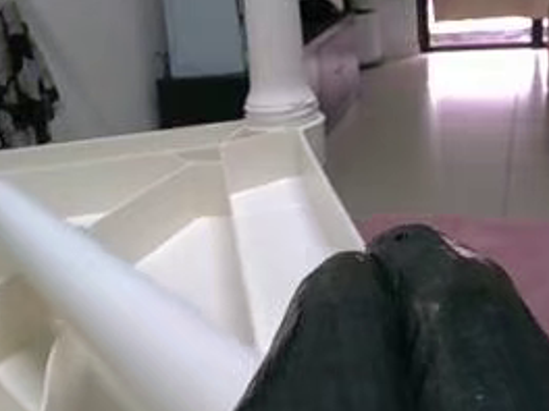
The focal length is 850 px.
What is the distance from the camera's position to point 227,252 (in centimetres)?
43.3

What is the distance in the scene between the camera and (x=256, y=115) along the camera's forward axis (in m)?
0.492

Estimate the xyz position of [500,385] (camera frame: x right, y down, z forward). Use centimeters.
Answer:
(1.7, 1.4, 6.3)

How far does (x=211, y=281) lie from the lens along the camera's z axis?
40.8cm

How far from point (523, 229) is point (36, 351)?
0.256 meters

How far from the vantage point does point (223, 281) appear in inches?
16.00

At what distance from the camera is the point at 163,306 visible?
0.803 ft

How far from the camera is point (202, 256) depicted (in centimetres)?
43.0

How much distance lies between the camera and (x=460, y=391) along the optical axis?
0.208 feet

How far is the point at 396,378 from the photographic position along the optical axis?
6.6 cm

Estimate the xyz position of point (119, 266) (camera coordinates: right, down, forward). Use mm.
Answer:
(-50, 20, 275)
